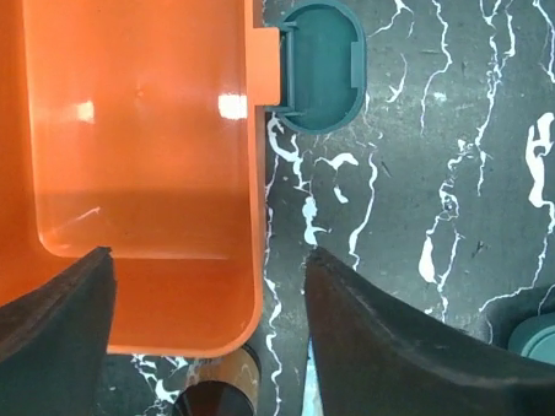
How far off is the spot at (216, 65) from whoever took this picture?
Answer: 30.8 centimetres
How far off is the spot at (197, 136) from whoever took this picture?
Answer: 31.5 centimetres
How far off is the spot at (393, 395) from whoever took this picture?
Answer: 7.8 centimetres
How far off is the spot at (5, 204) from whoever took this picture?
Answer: 29.3 centimetres
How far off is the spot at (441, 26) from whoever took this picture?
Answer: 30.5 centimetres
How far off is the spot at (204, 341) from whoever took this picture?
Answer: 20.6 centimetres
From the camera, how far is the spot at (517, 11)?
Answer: 30.3 centimetres
